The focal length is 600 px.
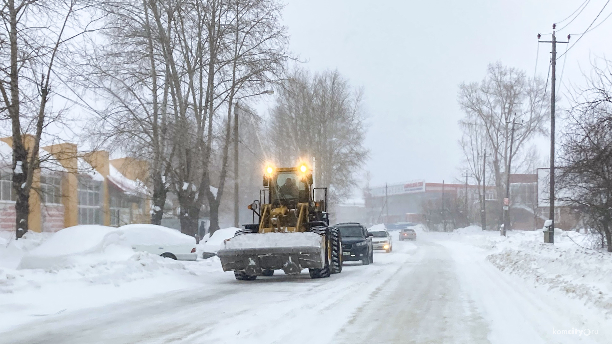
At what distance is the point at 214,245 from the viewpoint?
2288cm

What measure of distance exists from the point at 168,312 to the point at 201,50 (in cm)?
2011

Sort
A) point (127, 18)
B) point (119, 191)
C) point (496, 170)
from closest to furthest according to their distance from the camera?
point (127, 18)
point (119, 191)
point (496, 170)

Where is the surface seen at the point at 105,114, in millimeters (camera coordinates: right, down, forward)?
(-7784, -2216, 23234)

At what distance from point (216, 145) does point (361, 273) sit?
16.4m

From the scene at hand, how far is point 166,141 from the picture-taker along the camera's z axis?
91.4 feet

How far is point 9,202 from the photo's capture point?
33.5m

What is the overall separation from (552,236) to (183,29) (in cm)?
1972

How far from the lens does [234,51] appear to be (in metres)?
28.9

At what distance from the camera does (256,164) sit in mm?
62125

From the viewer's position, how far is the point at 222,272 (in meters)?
18.2

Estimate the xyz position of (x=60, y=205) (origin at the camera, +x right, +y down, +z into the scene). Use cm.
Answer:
(-1594, 218, 3888)

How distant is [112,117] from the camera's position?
25.0 m

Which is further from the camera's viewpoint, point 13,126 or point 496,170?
point 496,170

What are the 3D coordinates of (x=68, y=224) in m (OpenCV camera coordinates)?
(-15.89, 3.48, 40.06)

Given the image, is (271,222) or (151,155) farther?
(151,155)

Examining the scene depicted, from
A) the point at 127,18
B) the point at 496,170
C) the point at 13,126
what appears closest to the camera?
the point at 13,126

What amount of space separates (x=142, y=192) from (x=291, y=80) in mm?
15230

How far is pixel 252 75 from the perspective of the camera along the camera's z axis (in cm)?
2828

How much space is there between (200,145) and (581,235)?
20.3m

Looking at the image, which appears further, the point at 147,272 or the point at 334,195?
the point at 334,195

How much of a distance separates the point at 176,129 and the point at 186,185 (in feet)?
9.04

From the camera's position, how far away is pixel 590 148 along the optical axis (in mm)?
18047
